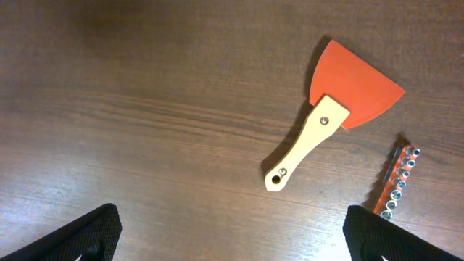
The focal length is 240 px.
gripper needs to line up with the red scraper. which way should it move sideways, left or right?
right
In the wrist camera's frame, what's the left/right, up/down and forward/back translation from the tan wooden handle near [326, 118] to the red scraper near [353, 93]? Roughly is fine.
0.03 meters to the right, 0.03 meters up and 0.01 meters back
